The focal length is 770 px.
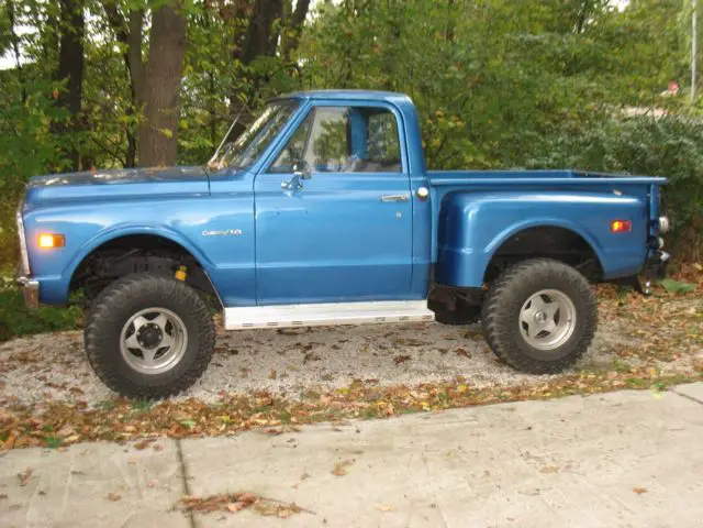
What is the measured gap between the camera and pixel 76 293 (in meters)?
6.86

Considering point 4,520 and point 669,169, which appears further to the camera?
point 669,169

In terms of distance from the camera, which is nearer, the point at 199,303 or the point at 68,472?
the point at 68,472

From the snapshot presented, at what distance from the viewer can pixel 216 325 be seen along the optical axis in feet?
25.0

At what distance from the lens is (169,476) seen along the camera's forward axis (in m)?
4.11

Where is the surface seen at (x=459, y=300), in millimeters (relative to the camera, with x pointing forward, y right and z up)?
(6590, 926, -315)

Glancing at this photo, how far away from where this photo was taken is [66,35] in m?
11.6

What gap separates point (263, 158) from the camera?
212 inches

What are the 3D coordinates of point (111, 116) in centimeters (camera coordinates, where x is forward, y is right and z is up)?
(1159, -361, 222)

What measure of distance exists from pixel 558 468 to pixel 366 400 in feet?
5.10

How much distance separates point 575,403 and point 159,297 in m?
2.87

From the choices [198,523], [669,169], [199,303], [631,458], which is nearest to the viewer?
[198,523]

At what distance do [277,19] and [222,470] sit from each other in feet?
26.6

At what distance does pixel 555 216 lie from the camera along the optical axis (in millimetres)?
5730

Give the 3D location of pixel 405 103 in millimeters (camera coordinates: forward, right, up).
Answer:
(5746, 406, 1193)

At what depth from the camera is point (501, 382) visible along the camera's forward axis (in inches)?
228

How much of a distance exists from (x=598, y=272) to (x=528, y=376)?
1.15 meters

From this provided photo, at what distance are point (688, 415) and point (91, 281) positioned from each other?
168 inches

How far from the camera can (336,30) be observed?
9938 millimetres

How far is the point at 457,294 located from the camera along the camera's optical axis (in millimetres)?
6074

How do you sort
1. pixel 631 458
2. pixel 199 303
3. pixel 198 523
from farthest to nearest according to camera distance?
1. pixel 199 303
2. pixel 631 458
3. pixel 198 523

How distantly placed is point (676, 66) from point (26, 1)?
33.9 ft

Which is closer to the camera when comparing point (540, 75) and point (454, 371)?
point (454, 371)
